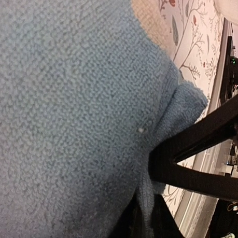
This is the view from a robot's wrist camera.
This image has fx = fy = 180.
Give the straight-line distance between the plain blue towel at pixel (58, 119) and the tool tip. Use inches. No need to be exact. 3 inches.
